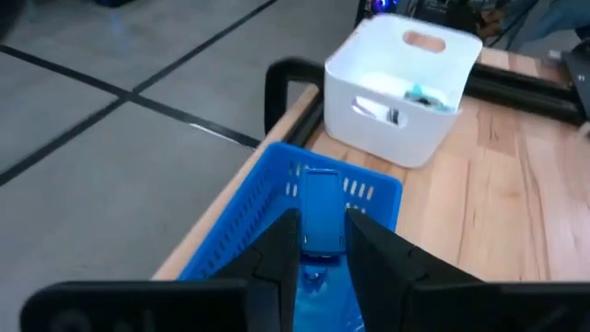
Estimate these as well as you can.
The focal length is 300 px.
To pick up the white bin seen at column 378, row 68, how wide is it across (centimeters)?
Somewhere near 14.6 cm.
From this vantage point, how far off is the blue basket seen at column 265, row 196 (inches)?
I'd say 10.1 in.
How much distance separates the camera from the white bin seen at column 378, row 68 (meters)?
Maybe 0.431 m.
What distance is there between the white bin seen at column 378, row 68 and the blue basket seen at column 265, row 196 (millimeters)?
~283 mm
